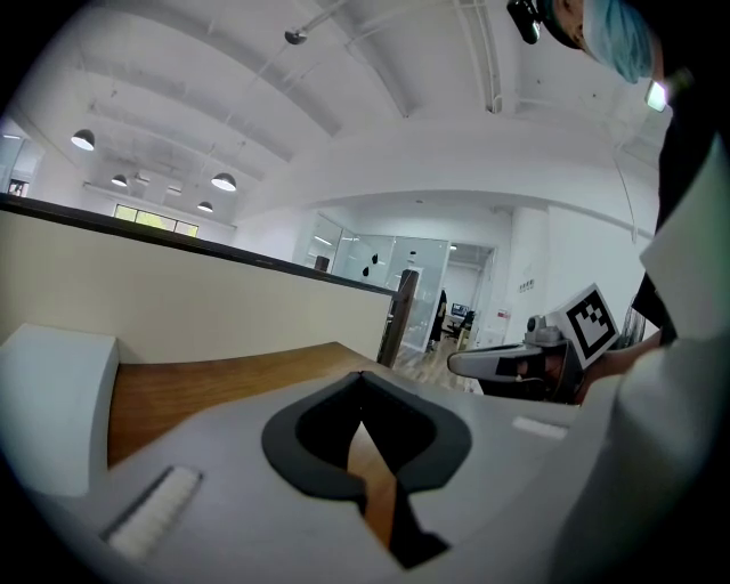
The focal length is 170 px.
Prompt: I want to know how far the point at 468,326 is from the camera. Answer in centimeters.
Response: 374.3 cm.

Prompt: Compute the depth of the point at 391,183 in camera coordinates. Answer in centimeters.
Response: 197.7 cm.

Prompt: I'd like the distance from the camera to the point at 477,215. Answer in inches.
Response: 111.2 in.

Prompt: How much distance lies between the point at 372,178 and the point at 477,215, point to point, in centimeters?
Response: 221.1 cm.

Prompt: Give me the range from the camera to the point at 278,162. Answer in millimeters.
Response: 3358 mm.

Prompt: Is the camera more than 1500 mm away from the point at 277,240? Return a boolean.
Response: True

